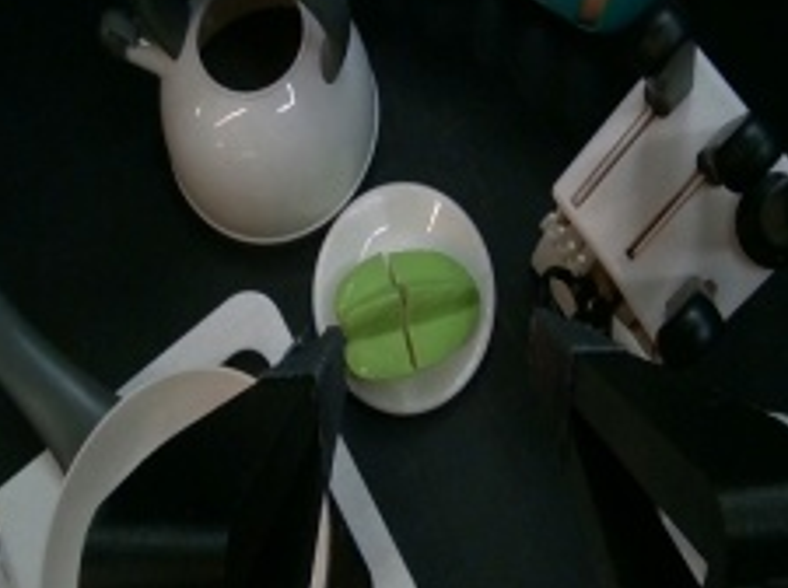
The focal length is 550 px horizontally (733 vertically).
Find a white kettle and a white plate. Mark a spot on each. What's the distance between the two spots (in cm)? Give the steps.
White kettle: at (271, 99), depth ~ 26.2 cm
White plate: at (394, 215), depth ~ 30.7 cm
Difference across the image ~ 6.8 cm
Depth difference = 30.7 - 26.2 = 4.5 cm
Straight-line distance = sqrt(difference across the image**2 + depth difference**2) = sqrt(6.8**2 + 4.5**2) = 8.2 cm
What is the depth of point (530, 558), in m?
0.27
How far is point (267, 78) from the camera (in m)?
0.33
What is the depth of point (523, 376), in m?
0.30
